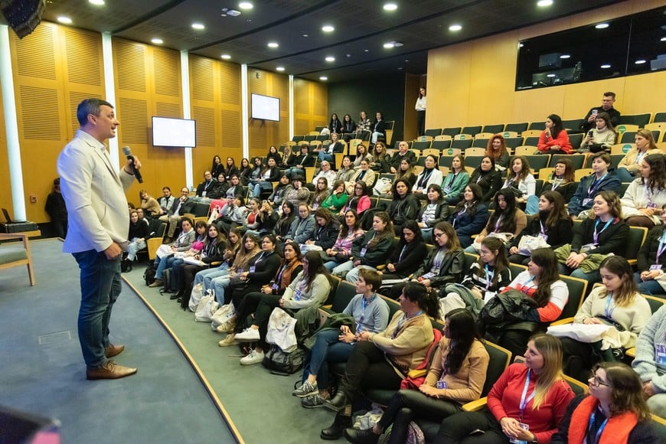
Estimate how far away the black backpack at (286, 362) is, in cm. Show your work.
Endpoints: (263, 360), (304, 362)
True size: about 31.9 cm
Size in the image = sqrt((304 - 263)^2 + (362 - 360)^2) = 41 px
Focal length: about 410 px
Depth = focal length * true size / size in the image = 410 * 31.9 / 41 = 319.0 cm
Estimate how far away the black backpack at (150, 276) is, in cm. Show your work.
Endpoints: (149, 265), (149, 285)
True size: about 27.8 cm
Size in the image = 285 - 265 = 20 px
Depth = focal length * true size / size in the image = 410 * 27.8 / 20 = 569.9 cm
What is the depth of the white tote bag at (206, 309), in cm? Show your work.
Endpoints: (212, 294), (197, 321)
True size: about 31.7 cm
Size in the image = sqrt((212 - 197)^2 + (321 - 294)^2) = 31 px
Depth = focal length * true size / size in the image = 410 * 31.7 / 31 = 419.3 cm
